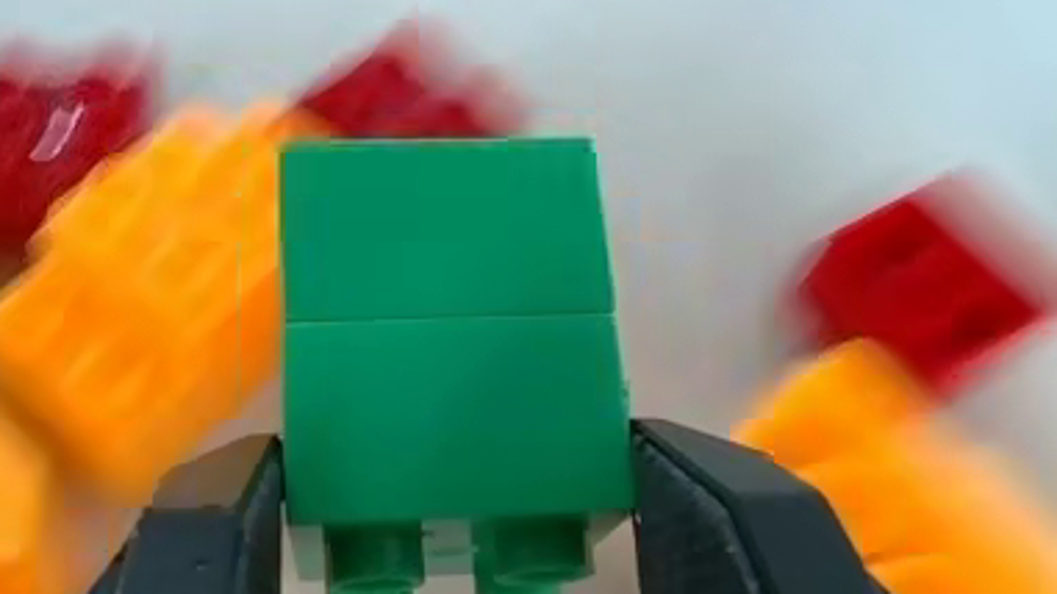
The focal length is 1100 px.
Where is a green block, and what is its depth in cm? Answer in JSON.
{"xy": [453, 359], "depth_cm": 9.9}
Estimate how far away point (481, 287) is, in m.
0.10
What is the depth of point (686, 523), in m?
0.08
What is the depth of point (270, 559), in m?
0.08
